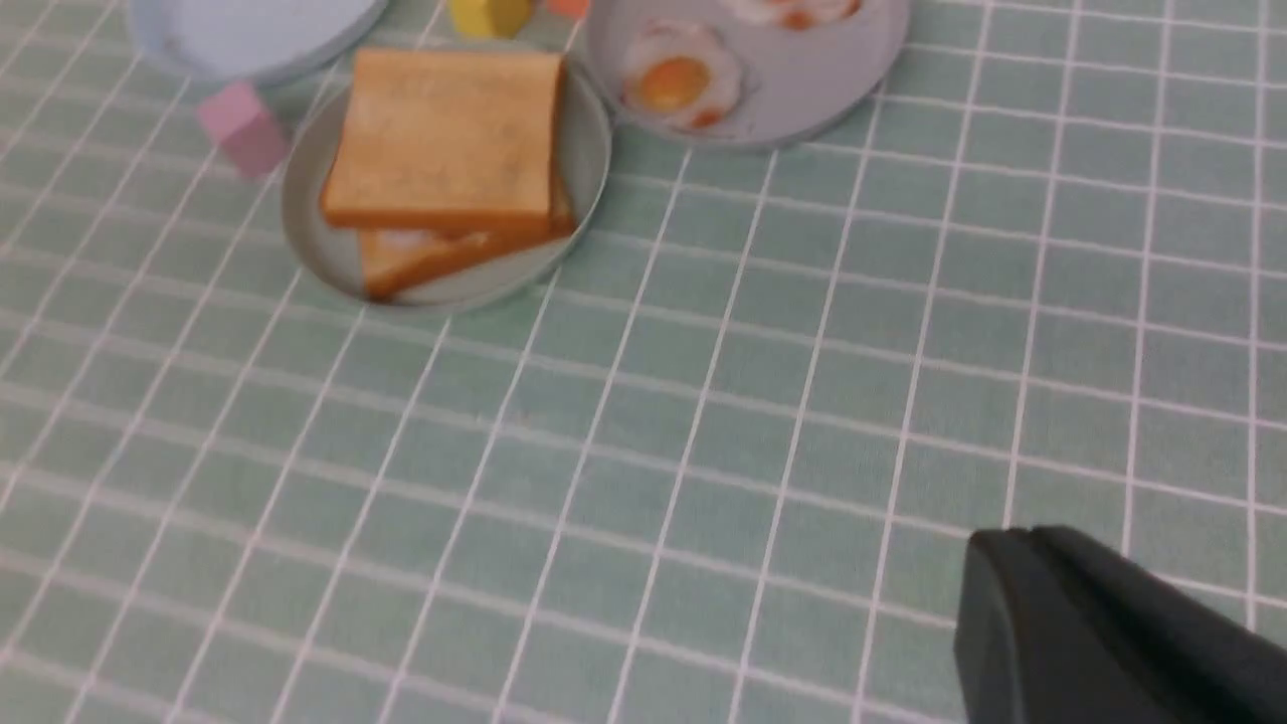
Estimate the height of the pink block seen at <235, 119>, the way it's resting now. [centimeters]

around 3.6 cm

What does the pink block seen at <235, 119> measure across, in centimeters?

around 3.5 cm

